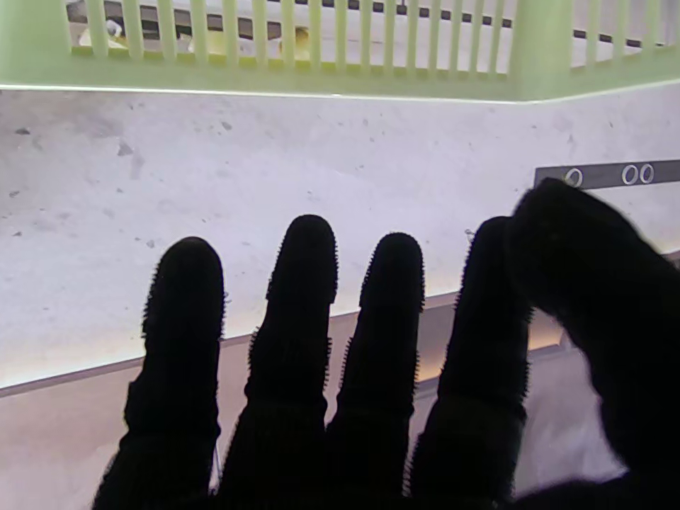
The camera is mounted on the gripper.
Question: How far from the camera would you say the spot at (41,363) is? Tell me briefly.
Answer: From where the picture was taken, the spot at (41,363) is about 35.7 cm away.

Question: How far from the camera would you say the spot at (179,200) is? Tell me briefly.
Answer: From where the picture was taken, the spot at (179,200) is about 36.2 cm away.

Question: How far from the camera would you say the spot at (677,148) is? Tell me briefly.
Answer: From where the picture was taken, the spot at (677,148) is about 59.8 cm away.

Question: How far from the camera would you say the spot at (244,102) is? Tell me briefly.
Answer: From where the picture was taken, the spot at (244,102) is about 36.1 cm away.

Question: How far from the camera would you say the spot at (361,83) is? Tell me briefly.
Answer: From where the picture was taken, the spot at (361,83) is about 30.0 cm away.

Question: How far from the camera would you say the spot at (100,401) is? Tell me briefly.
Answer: From where the picture was taken, the spot at (100,401) is about 38.4 cm away.

